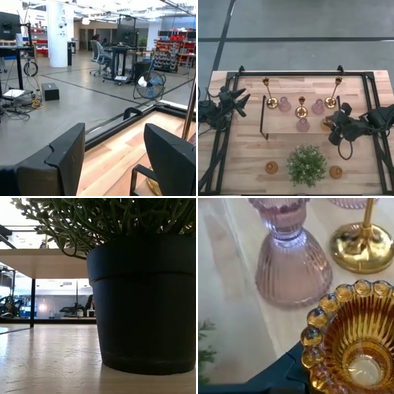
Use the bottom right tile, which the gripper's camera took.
Identify whichever of point (343, 210) and point (375, 307) lies farther from the camera.
Answer: point (343, 210)
How much distance separates the camera from point (352, 248), in inches?
Answer: 8.8
depth check: point (389, 316) vs point (226, 375), which is farther
Answer: point (226, 375)
